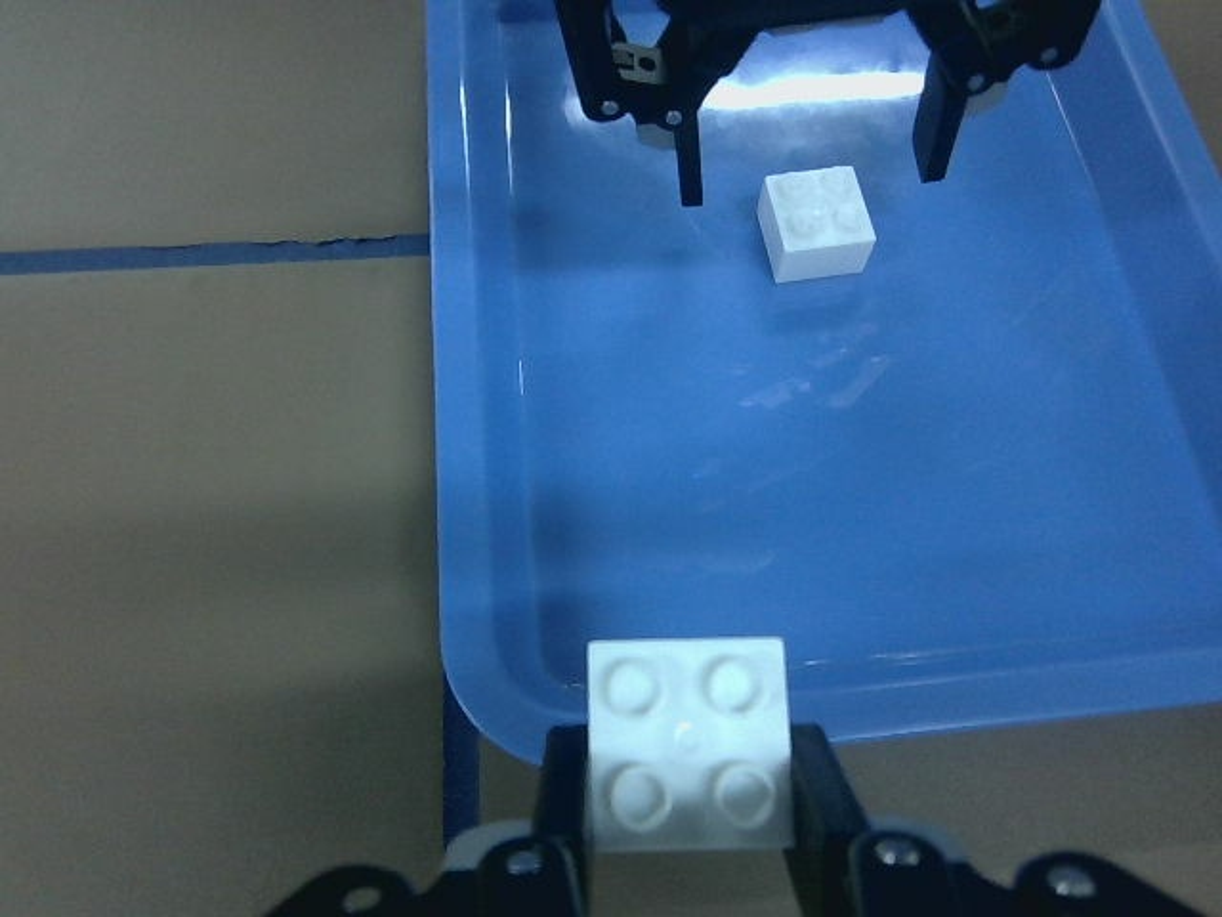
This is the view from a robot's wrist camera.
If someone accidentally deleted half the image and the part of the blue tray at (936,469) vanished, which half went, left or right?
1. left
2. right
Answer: 2
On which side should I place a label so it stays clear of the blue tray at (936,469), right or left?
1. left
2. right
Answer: 1
